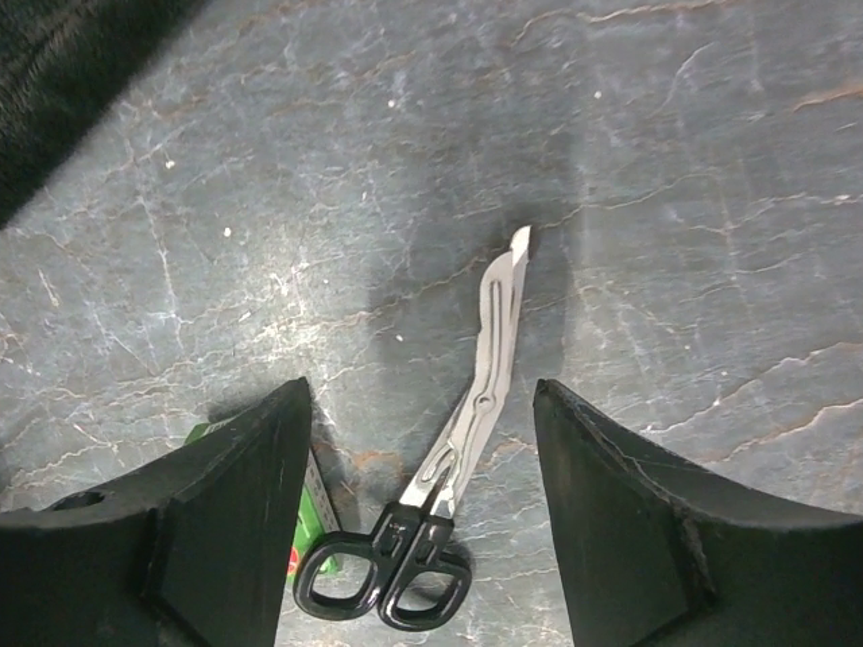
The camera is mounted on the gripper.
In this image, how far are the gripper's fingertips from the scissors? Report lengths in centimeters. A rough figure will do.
7
